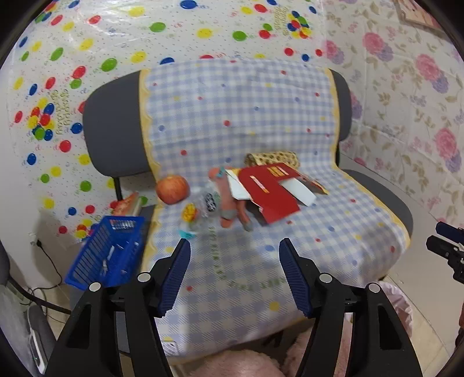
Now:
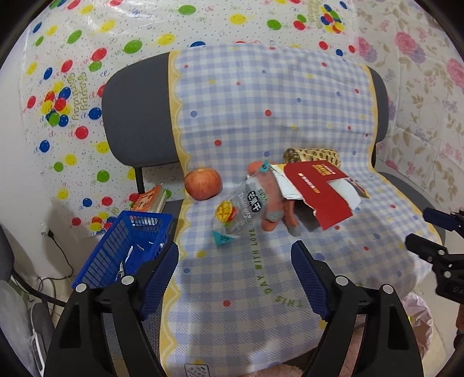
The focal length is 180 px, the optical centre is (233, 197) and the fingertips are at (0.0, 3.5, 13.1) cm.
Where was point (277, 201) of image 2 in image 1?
[229, 202]
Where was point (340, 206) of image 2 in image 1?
[289, 203]
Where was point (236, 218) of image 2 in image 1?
[197, 218]
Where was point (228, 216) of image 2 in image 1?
[192, 217]
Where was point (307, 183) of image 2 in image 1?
[257, 184]
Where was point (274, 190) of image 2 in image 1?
[227, 192]
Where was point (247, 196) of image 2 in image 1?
[205, 198]
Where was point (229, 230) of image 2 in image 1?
[192, 228]
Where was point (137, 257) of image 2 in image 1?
[117, 255]
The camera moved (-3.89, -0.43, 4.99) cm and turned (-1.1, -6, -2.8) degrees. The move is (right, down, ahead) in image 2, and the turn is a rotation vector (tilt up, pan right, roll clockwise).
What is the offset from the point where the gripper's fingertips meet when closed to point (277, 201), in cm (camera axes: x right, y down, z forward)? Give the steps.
Same point in image 1: (229, 202)
Lens distortion: small
With the camera's turn undone = (229, 202) rotated by (1.1, 6, 2.8) degrees = (248, 199)
Parallax in x = 248 - 277 = -29 px
Pixels from centre = 248 - 233 = 15 px
Depth = (focal length · move right - pixels from centre · move ahead) / parallax = (180 · (-3.89) - 15 · 4.99) / (-29) = (-700.2 - 74.85) / (-29) = -775.05 / (-29) = 26.7 cm
Right of the camera = (x - centre x) · depth / focal length = (277 - 233) · 26.7 / 180 = 6.5 cm
Down from the camera = (y - centre y) · depth / focal length = (201 - 197) · 26.7 / 180 = 0.6 cm
From the fingertips = (right, down, depth) - fingertips = (6.5, 0.6, 26.7) - (0.0, 3.5, 13.1) = (6.5, -2.9, 13.6) cm
Between the fingers? no
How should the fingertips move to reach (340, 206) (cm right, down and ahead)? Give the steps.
Same point in image 1: (289, 203)
Lens distortion: too large to triangulate
Estimated depth ≈ 23.8 cm
Right of the camera ≈ 16.3 cm
Down from the camera ≈ 1.3 cm
From the fingertips = (right, down, depth) - fingertips = (16.3, 1.3, 23.8) - (0.0, 3.5, 13.1) = (16.3, -2.2, 10.7) cm
Between the fingers? no
